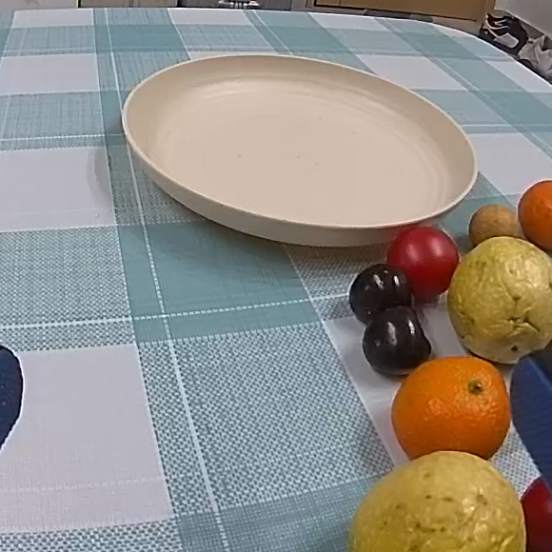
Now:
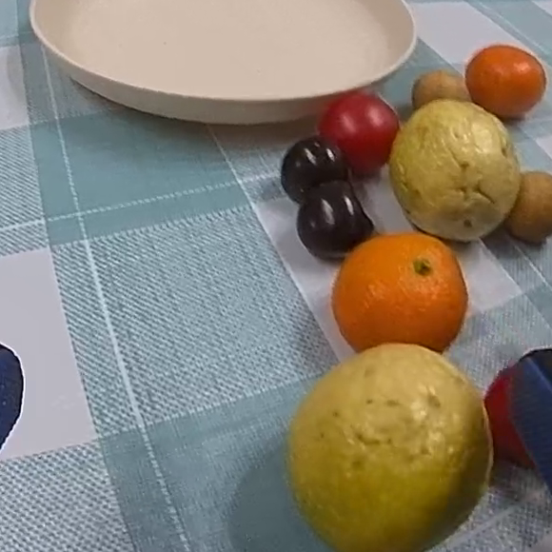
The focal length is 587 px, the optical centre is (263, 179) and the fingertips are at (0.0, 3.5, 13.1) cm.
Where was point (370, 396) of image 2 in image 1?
[429, 493]
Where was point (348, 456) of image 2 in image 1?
[407, 541]
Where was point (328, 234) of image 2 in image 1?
[392, 354]
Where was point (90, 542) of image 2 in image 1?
out of view
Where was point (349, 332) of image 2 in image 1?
[406, 441]
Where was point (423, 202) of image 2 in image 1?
[478, 329]
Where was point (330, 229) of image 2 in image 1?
[393, 349]
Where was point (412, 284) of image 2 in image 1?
[465, 401]
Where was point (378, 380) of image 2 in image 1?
[436, 480]
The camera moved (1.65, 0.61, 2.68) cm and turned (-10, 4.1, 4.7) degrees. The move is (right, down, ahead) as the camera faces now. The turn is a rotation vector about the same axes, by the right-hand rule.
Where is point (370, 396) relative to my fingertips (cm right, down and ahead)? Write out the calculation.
Match in image 1: (429, 493)
Lens distortion: too large to triangulate
Depth ≈ 13.0 cm
Right of the camera ≈ 2.5 cm
Down from the camera ≈ 5.1 cm
Offset = (right, down, depth) - fingertips = (2.5, 5.1, 13.0) - (0.0, 3.5, 13.1) = (2.5, 1.6, -0.1) cm
Between the fingers? maybe
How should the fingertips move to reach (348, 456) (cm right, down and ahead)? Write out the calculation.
Match in image 1: (407, 541)
Lens distortion: too large to triangulate
Depth ≈ 12.3 cm
Right of the camera ≈ 2.0 cm
Down from the camera ≈ 6.4 cm
Offset = (right, down, depth) - fingertips = (2.0, 6.4, 12.3) - (0.0, 3.5, 13.1) = (2.0, 2.9, -0.8) cm
Between the fingers? no
